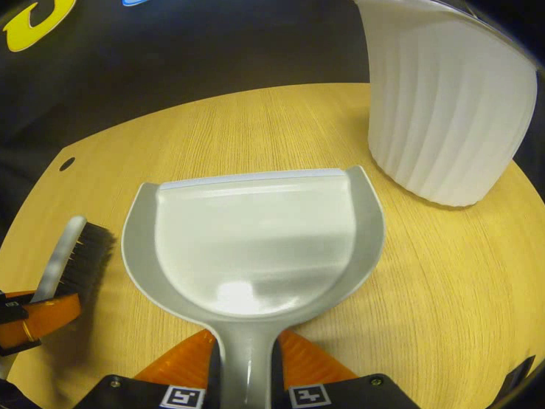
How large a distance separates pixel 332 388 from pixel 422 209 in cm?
24.6

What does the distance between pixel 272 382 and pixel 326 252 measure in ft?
0.39

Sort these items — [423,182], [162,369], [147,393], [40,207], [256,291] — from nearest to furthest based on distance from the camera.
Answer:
[147,393] → [162,369] → [256,291] → [423,182] → [40,207]

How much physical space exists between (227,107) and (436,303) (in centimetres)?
50.0

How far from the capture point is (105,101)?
0.40 meters

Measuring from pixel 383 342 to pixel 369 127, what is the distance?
0.27 m

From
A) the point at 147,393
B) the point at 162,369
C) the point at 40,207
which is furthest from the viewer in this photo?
the point at 40,207

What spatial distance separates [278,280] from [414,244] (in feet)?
0.51

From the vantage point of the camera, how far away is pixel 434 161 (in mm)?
192

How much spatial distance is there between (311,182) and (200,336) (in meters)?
0.16

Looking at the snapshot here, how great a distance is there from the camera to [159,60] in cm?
35.5

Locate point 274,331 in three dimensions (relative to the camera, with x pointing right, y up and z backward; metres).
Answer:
(0.003, -0.082, -0.118)

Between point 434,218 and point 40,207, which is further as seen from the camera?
point 40,207

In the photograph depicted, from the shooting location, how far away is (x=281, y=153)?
330mm

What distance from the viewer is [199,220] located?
19.0 centimetres

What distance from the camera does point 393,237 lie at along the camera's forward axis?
0.729ft

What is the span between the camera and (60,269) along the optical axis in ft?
0.54

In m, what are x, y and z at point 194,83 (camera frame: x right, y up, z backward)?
(-0.161, 0.311, -0.441)

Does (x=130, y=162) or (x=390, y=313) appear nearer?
(x=390, y=313)

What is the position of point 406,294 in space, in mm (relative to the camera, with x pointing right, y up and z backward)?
(128, -90, -179)

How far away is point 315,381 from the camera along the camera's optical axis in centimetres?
7.4

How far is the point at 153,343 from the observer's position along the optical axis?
16.8 centimetres
